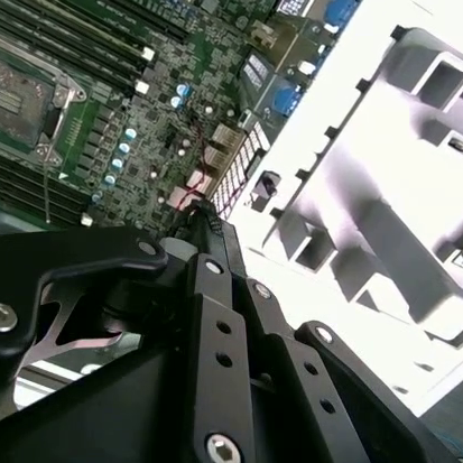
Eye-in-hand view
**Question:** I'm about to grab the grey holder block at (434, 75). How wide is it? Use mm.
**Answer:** 48 mm

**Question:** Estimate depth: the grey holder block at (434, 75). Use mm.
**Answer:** 303 mm

